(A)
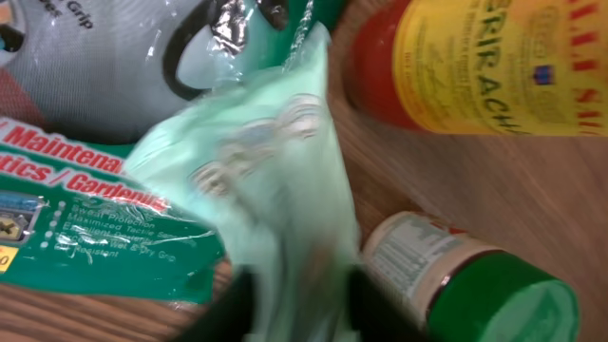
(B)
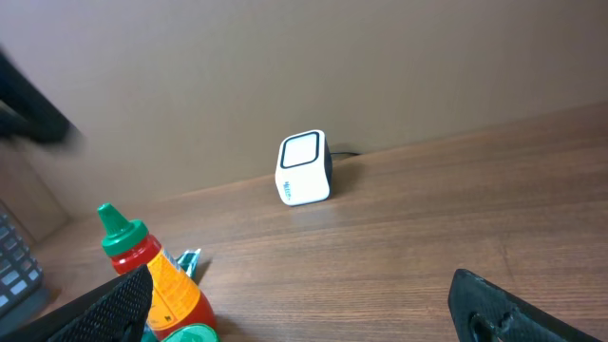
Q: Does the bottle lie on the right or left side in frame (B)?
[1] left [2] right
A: [1] left
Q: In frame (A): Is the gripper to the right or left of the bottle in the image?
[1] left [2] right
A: [1] left
